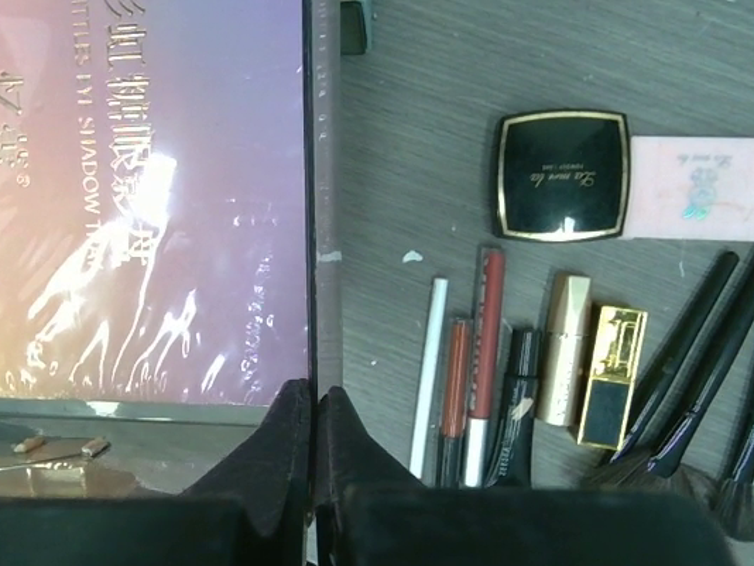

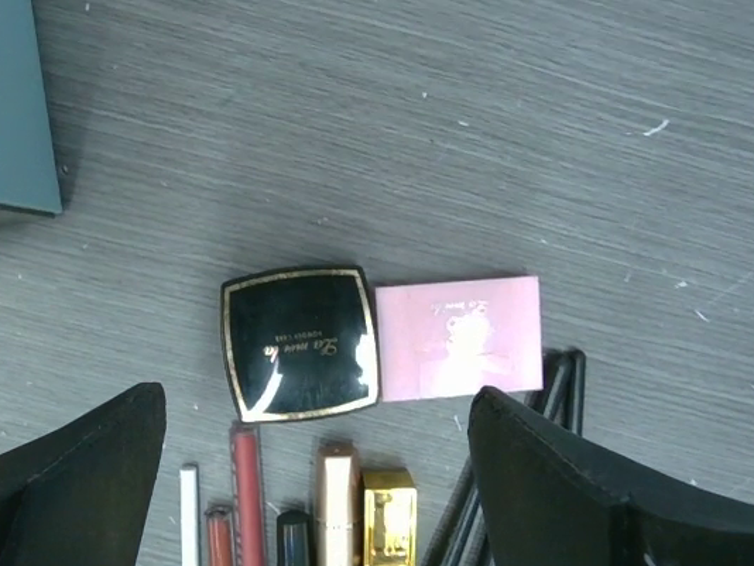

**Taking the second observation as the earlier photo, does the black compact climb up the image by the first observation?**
yes

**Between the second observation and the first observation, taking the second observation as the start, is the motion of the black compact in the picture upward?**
yes

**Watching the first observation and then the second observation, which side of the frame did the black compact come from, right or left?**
right

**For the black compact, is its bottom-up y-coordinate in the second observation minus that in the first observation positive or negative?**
negative

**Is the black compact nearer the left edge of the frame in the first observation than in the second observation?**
no

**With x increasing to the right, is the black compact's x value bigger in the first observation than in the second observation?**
yes

